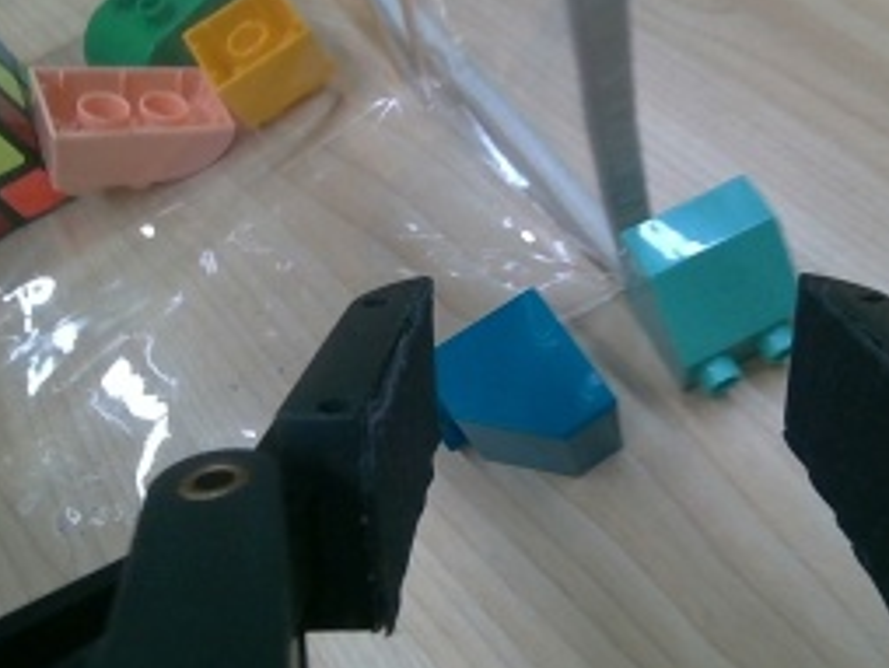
Would the green brick @ column 159, row 5 need a longer hook than the blue sloped brick @ column 526, row 382 to pull it in to the camera?
A. no B. yes

B

If y grows downward from the top of the photo, does the teal brick @ column 708, row 281 have a smaller y than the pink brick @ column 131, row 124?
A. no B. yes

A

If sunlight bounced off a mirror at the teal brick @ column 708, row 281 and landed on the orange brick @ column 260, row 50, which way in the frame would the reflected light travel, left or right?
A. right B. left

B

Is the horizontal gap from the pink brick @ column 131, row 124 to the left edge bigger than half the image width?
A. no B. yes

A

To stop the green brick @ column 159, row 5 from being pushed sideways into the teal brick @ column 708, row 281, which side of the green brick @ column 159, row 5 should a stopper go on, right or left, as the camera sees it?
A. left B. right

B

Suppose a cable pulls the green brick @ column 159, row 5 and the blue sloped brick @ column 526, row 382 toward the lens at the same speed. Does the green brick @ column 159, row 5 arrive first?
A. yes B. no

B

